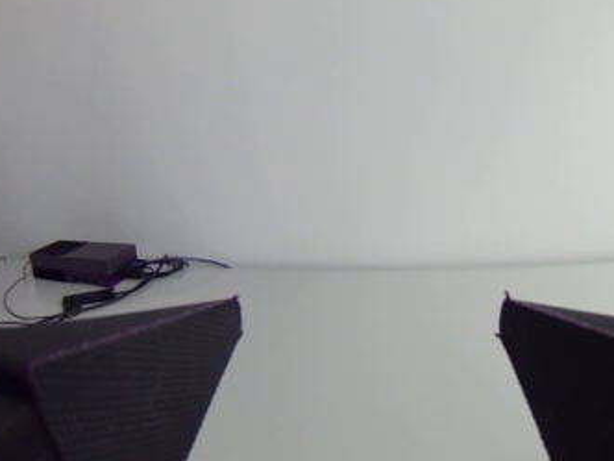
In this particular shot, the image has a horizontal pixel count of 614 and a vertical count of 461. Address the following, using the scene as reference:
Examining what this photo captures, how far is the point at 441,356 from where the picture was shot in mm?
492

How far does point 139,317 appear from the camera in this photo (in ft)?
0.263

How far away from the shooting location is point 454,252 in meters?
0.773

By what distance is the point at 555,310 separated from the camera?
3.07 inches

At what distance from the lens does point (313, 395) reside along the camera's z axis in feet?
1.444

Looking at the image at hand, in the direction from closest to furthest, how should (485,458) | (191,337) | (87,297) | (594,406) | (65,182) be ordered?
(594,406), (191,337), (485,458), (87,297), (65,182)

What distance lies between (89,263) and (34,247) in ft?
1.174

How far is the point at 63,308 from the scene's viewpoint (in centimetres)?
64.4

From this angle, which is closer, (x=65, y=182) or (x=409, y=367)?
(x=409, y=367)

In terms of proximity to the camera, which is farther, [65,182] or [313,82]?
[65,182]

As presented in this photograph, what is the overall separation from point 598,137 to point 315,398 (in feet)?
2.290

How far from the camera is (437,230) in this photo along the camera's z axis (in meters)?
0.766

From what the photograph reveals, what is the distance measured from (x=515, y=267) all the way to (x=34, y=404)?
82.8 centimetres

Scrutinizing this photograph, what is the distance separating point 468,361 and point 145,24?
83.0 cm

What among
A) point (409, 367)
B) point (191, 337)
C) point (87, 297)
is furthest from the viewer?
point (87, 297)

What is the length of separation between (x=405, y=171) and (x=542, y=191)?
273 millimetres

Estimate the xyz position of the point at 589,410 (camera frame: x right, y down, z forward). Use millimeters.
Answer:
(50, 34, 59)

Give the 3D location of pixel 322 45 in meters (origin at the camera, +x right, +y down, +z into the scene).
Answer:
(0.022, -0.330, 0.705)

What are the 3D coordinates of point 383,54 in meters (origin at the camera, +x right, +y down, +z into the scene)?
(0.131, -0.311, 0.692)

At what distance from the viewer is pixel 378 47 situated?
690mm

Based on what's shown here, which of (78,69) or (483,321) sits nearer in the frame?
(483,321)

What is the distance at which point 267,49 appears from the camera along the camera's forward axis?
0.723m

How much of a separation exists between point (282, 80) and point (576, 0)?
1.945 ft
